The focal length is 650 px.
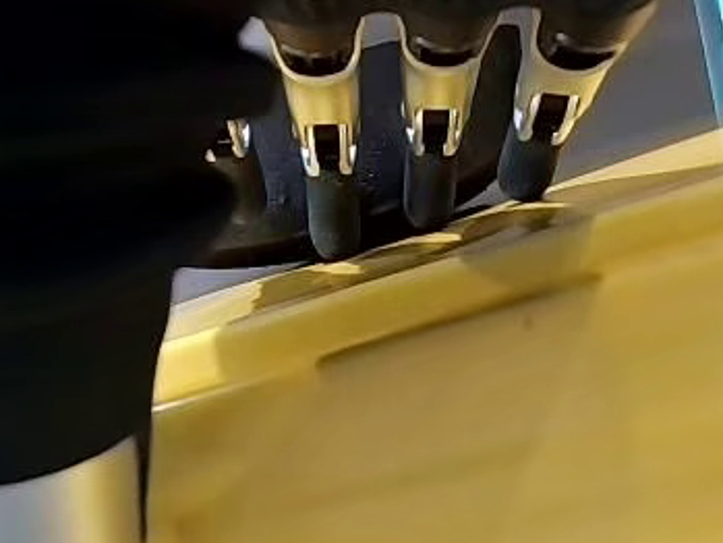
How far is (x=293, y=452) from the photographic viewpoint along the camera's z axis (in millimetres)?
89

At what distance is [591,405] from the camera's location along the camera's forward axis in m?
0.08

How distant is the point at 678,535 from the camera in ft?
0.25

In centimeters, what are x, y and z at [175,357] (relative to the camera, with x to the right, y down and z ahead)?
(-2.7, 1.3, 9.5)

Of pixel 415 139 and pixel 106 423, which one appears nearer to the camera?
pixel 106 423

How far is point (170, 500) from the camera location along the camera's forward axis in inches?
3.68

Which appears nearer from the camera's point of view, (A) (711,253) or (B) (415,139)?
(A) (711,253)

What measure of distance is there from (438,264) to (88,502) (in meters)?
0.05

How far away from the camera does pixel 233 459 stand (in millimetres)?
92

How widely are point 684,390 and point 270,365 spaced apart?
0.05 m

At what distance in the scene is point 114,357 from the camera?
0.209 ft

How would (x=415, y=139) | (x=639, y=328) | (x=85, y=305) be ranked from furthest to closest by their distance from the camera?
(x=415, y=139) → (x=639, y=328) → (x=85, y=305)

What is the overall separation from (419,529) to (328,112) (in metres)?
0.10

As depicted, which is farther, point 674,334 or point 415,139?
point 415,139

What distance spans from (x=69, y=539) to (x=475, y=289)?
0.185 feet

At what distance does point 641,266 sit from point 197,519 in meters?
0.07

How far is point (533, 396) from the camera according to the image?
8.2 centimetres

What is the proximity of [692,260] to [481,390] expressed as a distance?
0.03 metres

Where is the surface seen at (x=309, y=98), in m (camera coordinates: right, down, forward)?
(-0.011, -0.038, 0.149)

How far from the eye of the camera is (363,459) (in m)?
0.09

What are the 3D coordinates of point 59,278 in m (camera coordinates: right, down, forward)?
(-0.025, 0.001, 0.055)

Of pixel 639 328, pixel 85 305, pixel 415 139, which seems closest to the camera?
pixel 85 305

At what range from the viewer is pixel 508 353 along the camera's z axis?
0.274 ft
